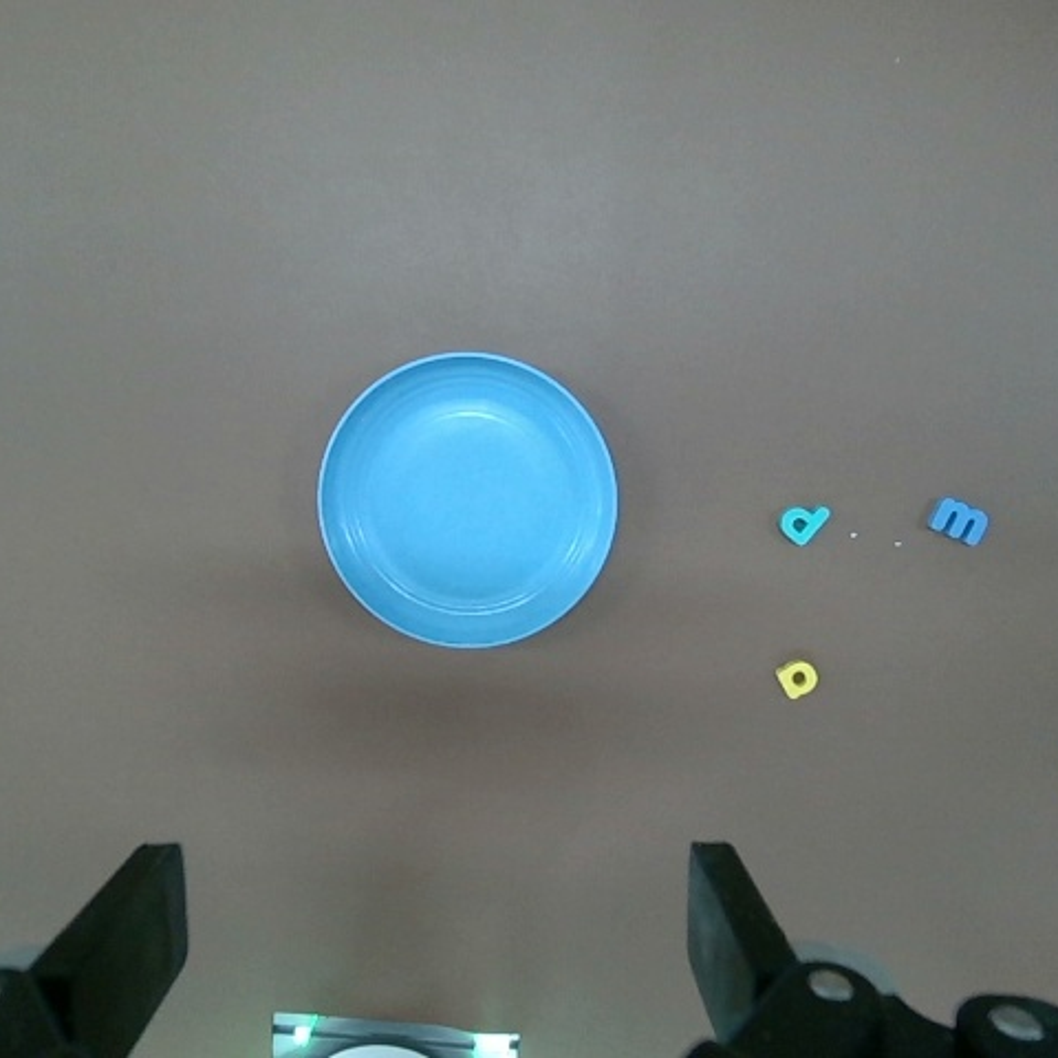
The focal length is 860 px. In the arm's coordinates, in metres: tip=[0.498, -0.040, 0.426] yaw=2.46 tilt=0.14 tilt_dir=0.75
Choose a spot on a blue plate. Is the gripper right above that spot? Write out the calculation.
Blue plate: pixel (470, 501)
Where the gripper would land: (489, 490)
Gap right in the image ≈ -0.013 m
Gap up in the image ≈ -0.008 m
Image right, in the arm's axes = (cos(yaw), sin(yaw)) = (cos(2.46), sin(2.46)) = (-0.777, 0.630)
Image up, in the arm's axes = (-sin(yaw), cos(yaw)) = (-0.630, -0.777)
Move = gap right * image right + gap up * image up = -0.013 * (-0.777, 0.630) + (-0.008) * (-0.630, -0.777) = (0.015, -0.002) m
New position = tip + move = (0.498, -0.040) + (0.015, -0.002) = (0.513, -0.042) m
Length of the move = sqrt(0.015^2 + (-0.002)^2) = 0.015 m
Lined up (within 0.02 m)? 0.015 < 0.02, so yes
